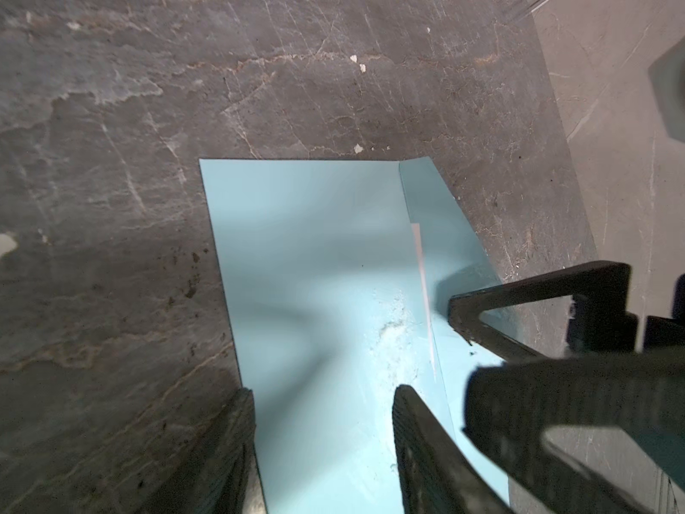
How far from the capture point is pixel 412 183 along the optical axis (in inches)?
7.03

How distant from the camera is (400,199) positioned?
16.8 centimetres

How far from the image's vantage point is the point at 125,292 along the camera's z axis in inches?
3.14

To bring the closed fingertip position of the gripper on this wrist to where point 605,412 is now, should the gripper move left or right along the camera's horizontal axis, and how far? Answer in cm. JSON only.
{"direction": "right", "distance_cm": 5.5}

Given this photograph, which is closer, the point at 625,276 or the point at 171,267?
the point at 171,267

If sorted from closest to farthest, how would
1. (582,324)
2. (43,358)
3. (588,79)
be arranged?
(43,358) < (582,324) < (588,79)

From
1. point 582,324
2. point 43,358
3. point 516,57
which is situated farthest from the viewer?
point 516,57

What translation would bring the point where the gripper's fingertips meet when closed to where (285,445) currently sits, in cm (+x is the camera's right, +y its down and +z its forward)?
(-1.4, 1.6, 0.8)

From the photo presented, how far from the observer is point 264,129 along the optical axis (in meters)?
0.117

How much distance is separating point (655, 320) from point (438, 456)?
143 millimetres

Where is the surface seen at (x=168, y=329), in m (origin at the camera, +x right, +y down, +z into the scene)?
(-0.054, 0.021, 0.086)

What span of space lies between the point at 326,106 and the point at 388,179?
0.051 m

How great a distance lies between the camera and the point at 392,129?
0.177m

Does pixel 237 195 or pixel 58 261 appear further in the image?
pixel 237 195

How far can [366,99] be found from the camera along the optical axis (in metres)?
0.164

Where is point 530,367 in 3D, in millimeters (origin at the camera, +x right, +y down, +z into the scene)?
(39, 21, 64)

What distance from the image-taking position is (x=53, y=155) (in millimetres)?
73

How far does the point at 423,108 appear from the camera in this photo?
0.670 ft

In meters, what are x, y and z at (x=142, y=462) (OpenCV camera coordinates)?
(-0.055, 0.053, 0.078)

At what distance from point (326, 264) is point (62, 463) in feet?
0.315

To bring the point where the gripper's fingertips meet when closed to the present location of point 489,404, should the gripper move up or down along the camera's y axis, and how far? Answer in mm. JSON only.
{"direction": "up", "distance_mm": 17}

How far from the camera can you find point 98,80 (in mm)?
81

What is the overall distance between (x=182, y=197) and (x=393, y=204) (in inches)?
4.29

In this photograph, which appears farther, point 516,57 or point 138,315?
point 516,57

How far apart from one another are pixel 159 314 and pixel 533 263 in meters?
0.316

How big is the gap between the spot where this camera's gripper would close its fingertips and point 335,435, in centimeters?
3.0

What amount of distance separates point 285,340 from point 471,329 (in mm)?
100
